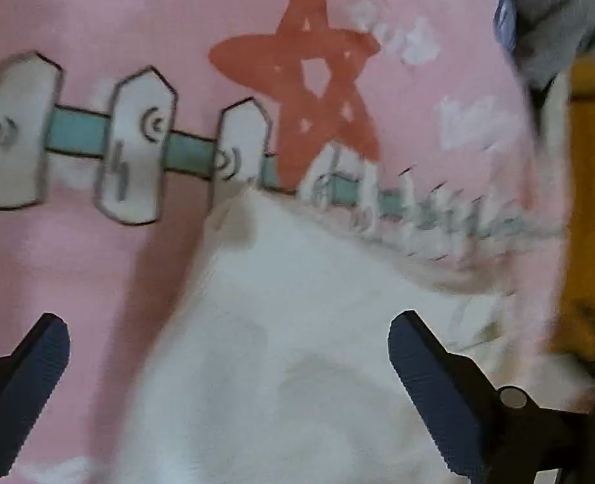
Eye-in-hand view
What's the camera depth reading for the surface at (116, 428)? Round it.
Answer:
7 inches from the camera.
How much distance separates the camera from the surface at (505, 338)? Round it.
Answer:
Roughly 22 inches from the viewpoint.
What's the additional depth of the surface at (358, 388) compared with the surface at (264, 288)? Round it.
Answer:
I'd say 3 inches.
I need to know if the surface at (75, 383) is closer than 3.9 inches to the camera.
Answer:
No
Next, the distance between the surface at (358, 388) and the surface at (116, 428). Round it.
Answer:
I get 7 inches.
